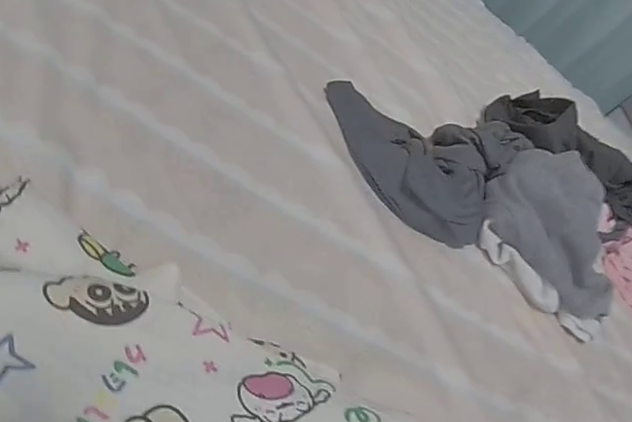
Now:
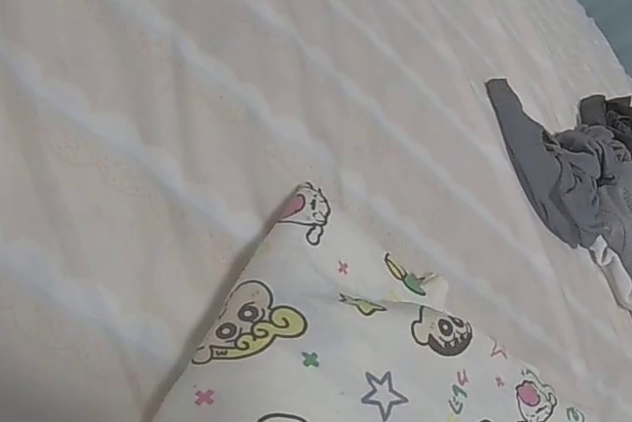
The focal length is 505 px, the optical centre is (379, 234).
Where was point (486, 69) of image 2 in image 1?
[327, 76]
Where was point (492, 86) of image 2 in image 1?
[331, 89]
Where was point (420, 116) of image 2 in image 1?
[207, 118]
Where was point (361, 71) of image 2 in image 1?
[131, 81]
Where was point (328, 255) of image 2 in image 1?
[2, 232]
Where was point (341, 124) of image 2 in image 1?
[87, 127]
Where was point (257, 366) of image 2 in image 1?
out of view
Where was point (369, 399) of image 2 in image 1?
out of view
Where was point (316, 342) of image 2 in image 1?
out of view
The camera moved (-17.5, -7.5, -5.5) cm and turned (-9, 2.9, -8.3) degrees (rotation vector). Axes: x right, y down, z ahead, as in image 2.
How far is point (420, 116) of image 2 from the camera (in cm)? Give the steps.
Same point in image 1: (207, 118)
Lens distortion: too large to triangulate
Depth ≈ 42.2 cm
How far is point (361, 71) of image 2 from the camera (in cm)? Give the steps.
Same point in image 1: (131, 81)
Lens distortion: too large to triangulate
Depth ≈ 38.3 cm
